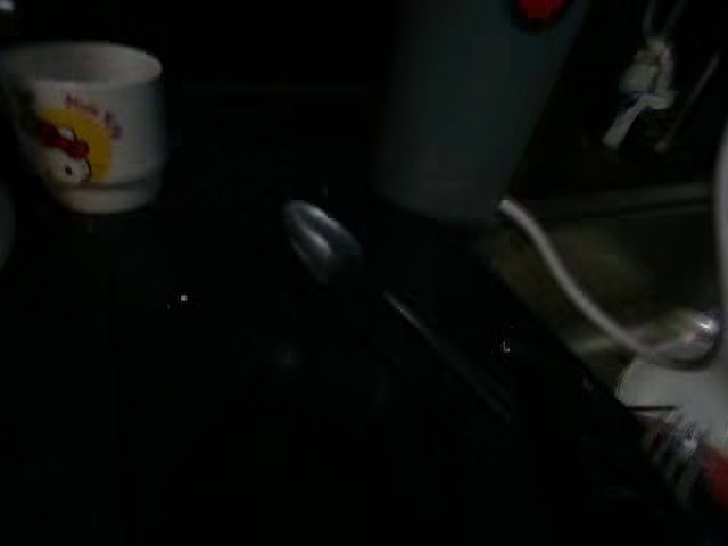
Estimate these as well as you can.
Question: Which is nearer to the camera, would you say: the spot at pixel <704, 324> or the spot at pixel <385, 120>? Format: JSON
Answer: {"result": "spot at pixel <385, 120>"}

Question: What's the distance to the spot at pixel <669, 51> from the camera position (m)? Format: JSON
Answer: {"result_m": 0.430}

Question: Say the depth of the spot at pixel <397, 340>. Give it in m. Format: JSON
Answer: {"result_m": 0.236}

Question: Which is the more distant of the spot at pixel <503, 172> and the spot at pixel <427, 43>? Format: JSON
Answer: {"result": "spot at pixel <503, 172>"}

